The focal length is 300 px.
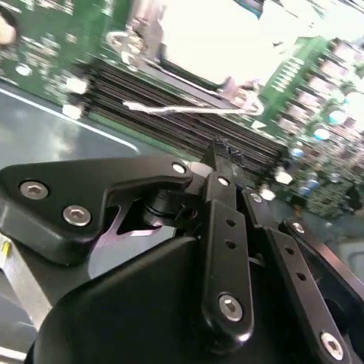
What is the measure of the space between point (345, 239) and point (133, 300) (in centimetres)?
18.7

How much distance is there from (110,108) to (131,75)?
3.0 cm

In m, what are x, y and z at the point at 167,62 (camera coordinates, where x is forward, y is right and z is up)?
(0.174, -0.008, 0.069)

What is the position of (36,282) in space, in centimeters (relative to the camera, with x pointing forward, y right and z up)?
(6.6, -3.1, -2.2)

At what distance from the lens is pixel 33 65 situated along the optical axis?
19.8 centimetres

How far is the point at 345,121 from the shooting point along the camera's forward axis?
187 mm

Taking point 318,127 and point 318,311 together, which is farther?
point 318,127

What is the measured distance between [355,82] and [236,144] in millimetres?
82

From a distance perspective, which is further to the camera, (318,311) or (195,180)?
(195,180)

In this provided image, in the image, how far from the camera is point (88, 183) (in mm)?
84

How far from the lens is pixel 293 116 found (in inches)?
7.35

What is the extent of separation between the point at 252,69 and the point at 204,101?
37 millimetres

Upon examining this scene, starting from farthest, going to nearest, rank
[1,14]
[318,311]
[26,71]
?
[26,71] → [1,14] → [318,311]

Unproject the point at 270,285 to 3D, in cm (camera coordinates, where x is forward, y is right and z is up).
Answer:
(8.3, 2.5, -2.9)

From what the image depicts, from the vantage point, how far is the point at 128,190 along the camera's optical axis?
93 mm

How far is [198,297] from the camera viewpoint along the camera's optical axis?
0.064m

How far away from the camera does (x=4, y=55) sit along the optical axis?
19.6cm

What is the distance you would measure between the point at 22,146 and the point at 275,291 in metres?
0.169

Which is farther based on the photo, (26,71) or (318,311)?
(26,71)

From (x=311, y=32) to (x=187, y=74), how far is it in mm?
71

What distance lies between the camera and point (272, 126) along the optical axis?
199mm

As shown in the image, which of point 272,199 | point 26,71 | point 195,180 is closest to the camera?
point 195,180

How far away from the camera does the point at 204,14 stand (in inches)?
5.99
